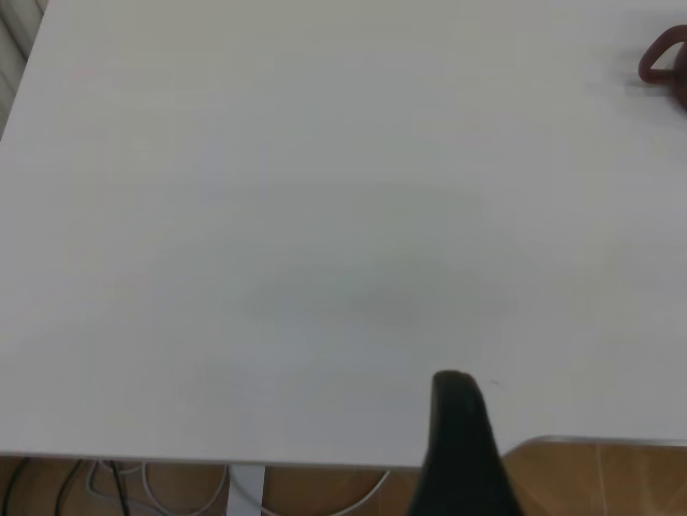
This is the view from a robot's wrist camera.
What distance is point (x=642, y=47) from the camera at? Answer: 0.596 m.
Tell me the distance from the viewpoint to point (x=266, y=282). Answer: 0.492 m.
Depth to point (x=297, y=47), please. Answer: 0.596 m.
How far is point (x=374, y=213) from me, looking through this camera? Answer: 0.519 m.
